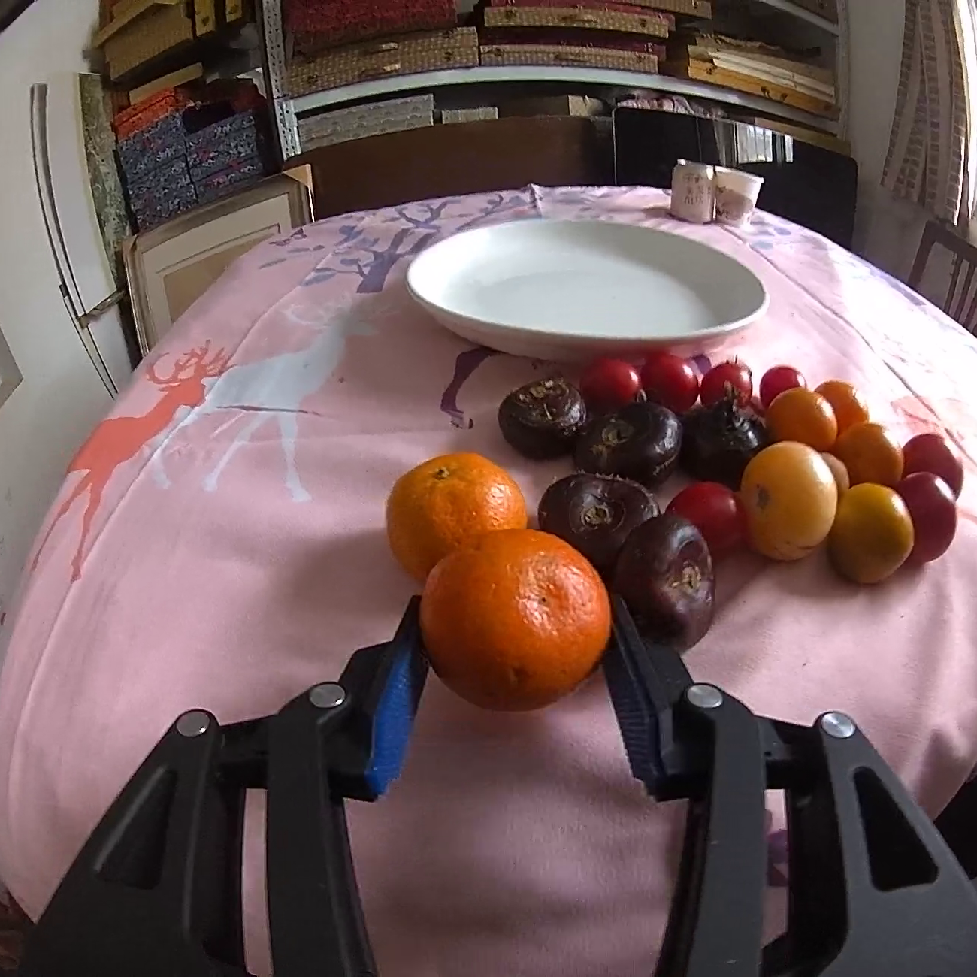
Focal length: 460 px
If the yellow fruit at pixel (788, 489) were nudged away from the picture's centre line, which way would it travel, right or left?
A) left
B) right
B
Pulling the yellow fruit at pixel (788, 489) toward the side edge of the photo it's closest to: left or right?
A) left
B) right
B
